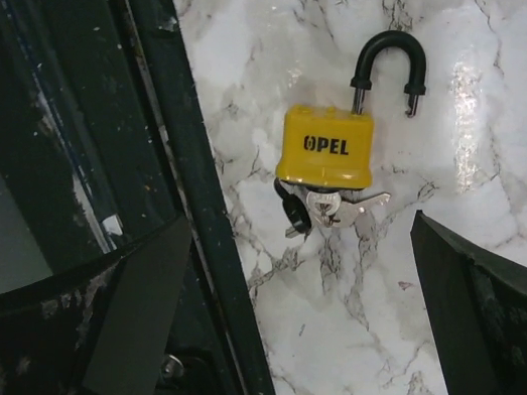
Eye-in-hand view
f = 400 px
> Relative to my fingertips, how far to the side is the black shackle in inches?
1.8 in to the right.
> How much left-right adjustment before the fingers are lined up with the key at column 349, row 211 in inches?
1.0 in to the right.
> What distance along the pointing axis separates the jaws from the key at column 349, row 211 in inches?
2.1 in.
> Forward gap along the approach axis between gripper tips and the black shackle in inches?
3.3 in.
